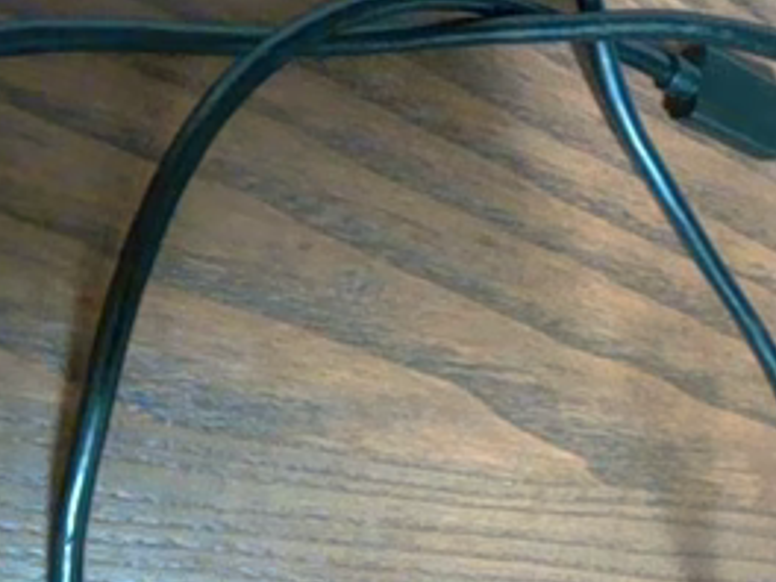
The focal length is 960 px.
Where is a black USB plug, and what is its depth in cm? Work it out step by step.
Location: (730, 98)
Endpoints: (728, 146), (765, 72)
Span in pixels = sqrt((765 - 728)^2 + (146 - 72)^2) = 83 px
Physical span ≈ 1.7 cm
Depth = focal length * physical span / span in pixels = 960 * 1.7 / 83 = 19.7 cm
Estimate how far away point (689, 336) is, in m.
0.194
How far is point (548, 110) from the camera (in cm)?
17.2
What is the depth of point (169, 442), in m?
0.145
